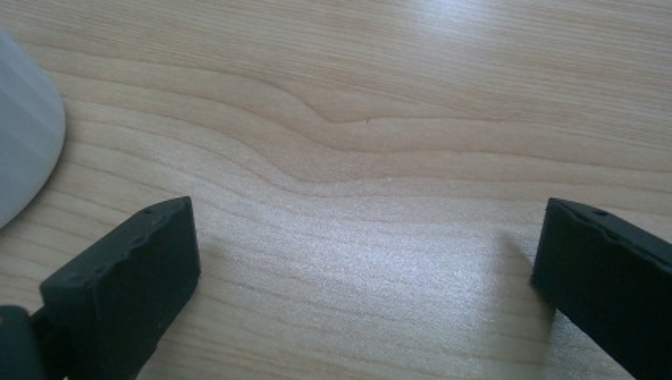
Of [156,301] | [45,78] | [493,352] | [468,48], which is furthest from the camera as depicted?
[468,48]

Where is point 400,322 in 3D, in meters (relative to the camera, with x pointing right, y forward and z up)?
(0.017, 0.092, -0.035)

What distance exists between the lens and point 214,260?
0.099 metres

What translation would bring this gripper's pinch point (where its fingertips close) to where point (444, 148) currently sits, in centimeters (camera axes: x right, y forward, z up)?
(2.8, 0.3, 2.1)

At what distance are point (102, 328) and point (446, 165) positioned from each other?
0.324 feet

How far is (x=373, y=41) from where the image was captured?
0.451ft

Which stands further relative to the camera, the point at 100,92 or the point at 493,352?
the point at 100,92

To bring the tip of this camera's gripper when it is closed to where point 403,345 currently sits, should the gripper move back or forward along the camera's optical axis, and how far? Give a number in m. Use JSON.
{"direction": "back", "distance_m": 0.023}

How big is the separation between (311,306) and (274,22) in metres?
0.114

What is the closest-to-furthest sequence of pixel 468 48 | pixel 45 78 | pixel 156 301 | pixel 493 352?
1. pixel 156 301
2. pixel 493 352
3. pixel 45 78
4. pixel 468 48

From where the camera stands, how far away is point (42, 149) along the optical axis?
103 mm

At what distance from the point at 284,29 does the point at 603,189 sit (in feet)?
0.423

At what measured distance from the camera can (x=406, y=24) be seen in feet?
0.466

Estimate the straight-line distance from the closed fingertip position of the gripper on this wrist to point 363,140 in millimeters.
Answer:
24

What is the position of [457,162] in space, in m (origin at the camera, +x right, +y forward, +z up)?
(0.040, 0.113, 0.009)

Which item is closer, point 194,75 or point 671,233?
point 671,233

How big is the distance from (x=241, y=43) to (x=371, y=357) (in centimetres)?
12.2

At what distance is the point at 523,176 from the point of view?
111mm

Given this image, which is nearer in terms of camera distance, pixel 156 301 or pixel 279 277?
pixel 156 301

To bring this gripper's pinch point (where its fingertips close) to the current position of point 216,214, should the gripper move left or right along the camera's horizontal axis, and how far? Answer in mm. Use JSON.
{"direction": "left", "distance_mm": 45}

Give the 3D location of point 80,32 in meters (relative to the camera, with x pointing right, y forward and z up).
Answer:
(-0.105, 0.140, 0.065)

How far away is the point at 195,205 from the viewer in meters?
0.106

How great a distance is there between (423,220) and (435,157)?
0.023 m

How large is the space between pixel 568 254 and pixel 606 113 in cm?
7.7

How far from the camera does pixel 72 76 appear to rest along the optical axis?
0.426ft

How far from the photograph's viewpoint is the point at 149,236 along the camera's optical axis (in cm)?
6.6

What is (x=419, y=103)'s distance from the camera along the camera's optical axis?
0.124m
